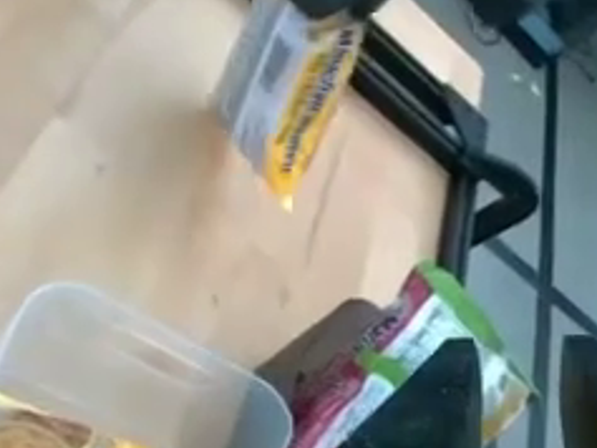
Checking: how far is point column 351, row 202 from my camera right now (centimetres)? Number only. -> 62.4
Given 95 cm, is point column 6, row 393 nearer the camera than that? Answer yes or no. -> Yes.
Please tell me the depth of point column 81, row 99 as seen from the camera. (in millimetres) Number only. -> 507
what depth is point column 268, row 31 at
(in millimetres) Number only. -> 492
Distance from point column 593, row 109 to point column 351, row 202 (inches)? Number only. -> 109.9
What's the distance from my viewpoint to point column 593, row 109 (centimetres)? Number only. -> 313.4
